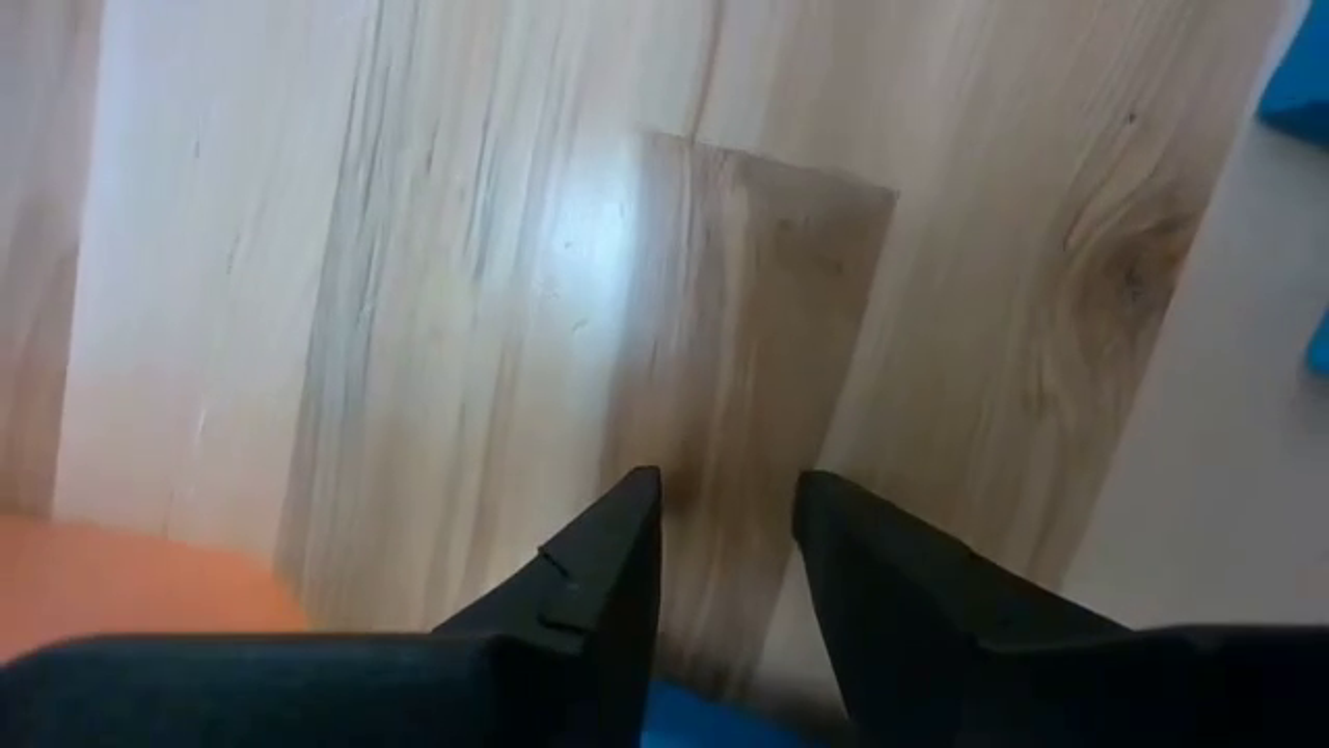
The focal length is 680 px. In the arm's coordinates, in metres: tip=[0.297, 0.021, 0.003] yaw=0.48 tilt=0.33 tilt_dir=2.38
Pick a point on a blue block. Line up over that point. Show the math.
Blue block: at (1294, 104)
Where the gripper would land: (733, 497)
Error right in the image ≈ 0.076 m
Error up in the image ≈ 0.056 m
Image right, in the arm's axes = (cos(yaw), sin(yaw)) = (cos(0.48), sin(0.48)) = (0.887, 0.462)
Image up, in the arm's axes = (-sin(yaw), cos(yaw)) = (-0.462, 0.887)
Move = error right * image right + error up * image up = 0.076 * (0.887, 0.462) + 0.056 * (-0.462, 0.887) = (0.042, 0.085) m
Goal = tip + move = (0.297, 0.021) + (0.042, 0.085) = (0.339, 0.106) m
Distance to move = sqrt(0.042^2 + 0.085^2) = 0.095 m
Lined up before moving (within 0.02 m)? 0.095 >= 0.02, so no
